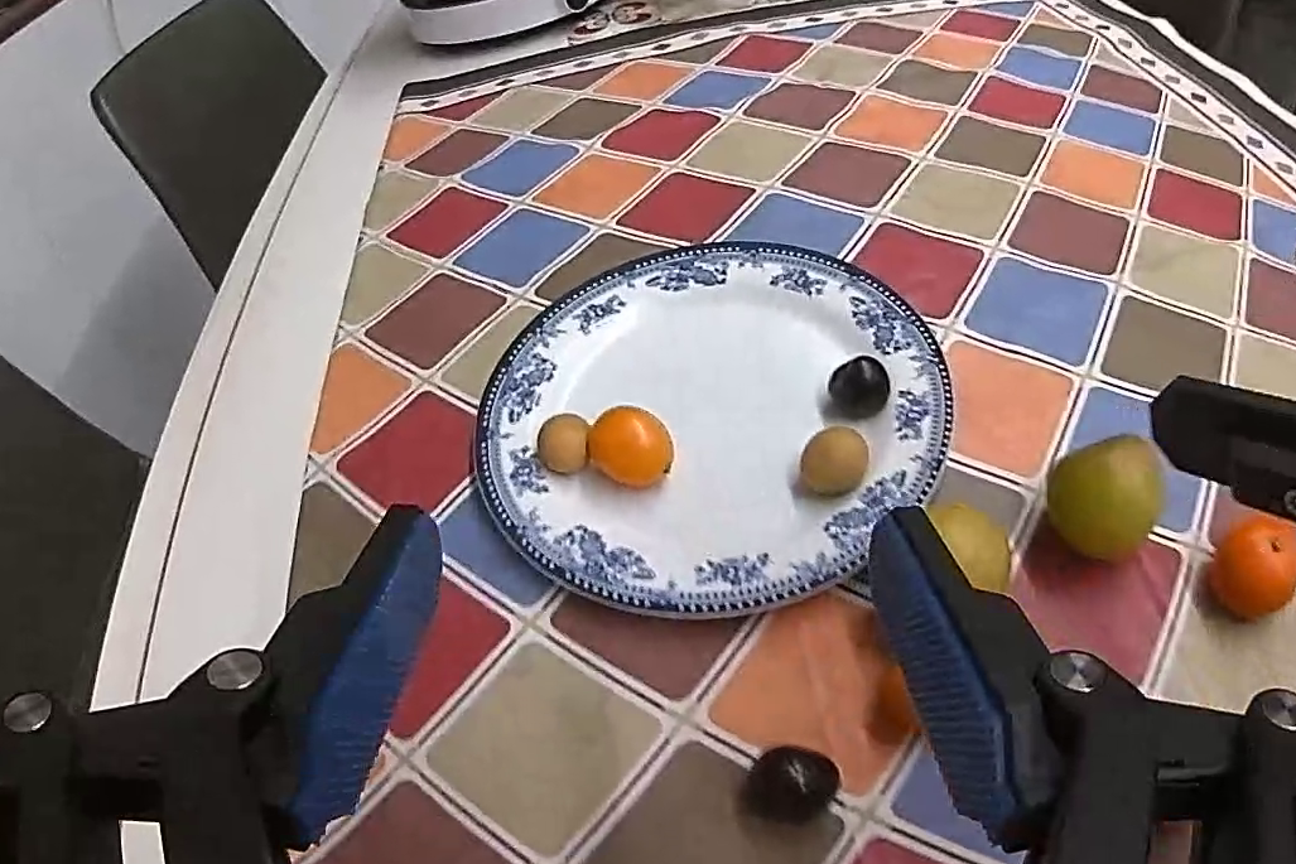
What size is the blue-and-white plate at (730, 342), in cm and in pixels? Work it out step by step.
Actual size ~ 21.5 cm
Endpoints: (477, 430), (950, 430)
Size in the image = 950 - 477 = 473 px
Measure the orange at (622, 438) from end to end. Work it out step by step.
Actual size ~ 3.7 cm
Endpoints: (599, 415), (661, 477)
Size in the image = sqrt((661 - 599)**2 + (477 - 415)**2) = 88 px
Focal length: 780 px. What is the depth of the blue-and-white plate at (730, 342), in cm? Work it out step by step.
Depth = focal length * actual size / size in the image = 780 * 21.5 / 473 = 35.5 cm
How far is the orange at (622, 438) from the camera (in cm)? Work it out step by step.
Depth = focal length * actual size / size in the image = 780 * 3.7 / 88 = 32.8 cm
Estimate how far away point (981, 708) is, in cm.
7.4
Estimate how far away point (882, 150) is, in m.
0.505
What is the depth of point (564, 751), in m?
0.250
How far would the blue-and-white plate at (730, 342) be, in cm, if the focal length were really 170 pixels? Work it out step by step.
Depth = focal length * actual size / size in the image = 170 * 21.5 / 473 = 7.7 cm
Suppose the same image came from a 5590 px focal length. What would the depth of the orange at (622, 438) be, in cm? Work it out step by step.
Depth = focal length * actual size / size in the image = 5590 * 3.7 / 88 = 235.0 cm
